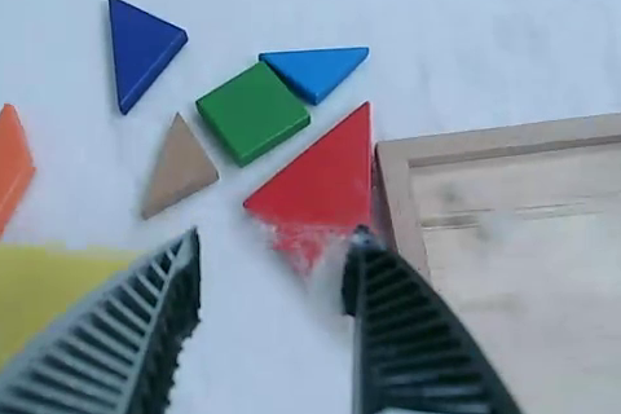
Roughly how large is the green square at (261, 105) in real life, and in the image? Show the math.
Real size ≈ 3.3 cm
Opposite edges: (218, 135), (287, 89)
Apparent size = √((287 − 218)² + (135 − 89)²) = 83 px
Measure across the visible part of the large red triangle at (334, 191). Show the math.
Real size ≈ 3.4 cm
Opposite edges: (303, 153), (361, 223)
Apparent size = √((361 − 303)² + (223 − 153)²) = 91 px
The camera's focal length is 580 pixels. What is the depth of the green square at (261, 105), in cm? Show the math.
Distance = focal length × real size / apparent size = 580 × 3.3 / 83 = 23.1 cm
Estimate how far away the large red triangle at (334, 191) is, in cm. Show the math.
Distance = focal length × real size / apparent size = 580 × 3.4 / 91 = 21.7 cm
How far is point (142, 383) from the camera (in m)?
0.088
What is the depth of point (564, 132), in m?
0.213
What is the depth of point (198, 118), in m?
0.242
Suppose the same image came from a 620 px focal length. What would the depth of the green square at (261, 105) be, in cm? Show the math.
Distance = focal length × real size / apparent size = 620 × 3.3 / 83 = 24.7 cm
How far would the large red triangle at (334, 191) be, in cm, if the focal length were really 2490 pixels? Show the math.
Distance = focal length × real size / apparent size = 2490 × 3.4 / 91 = 93.0 cm
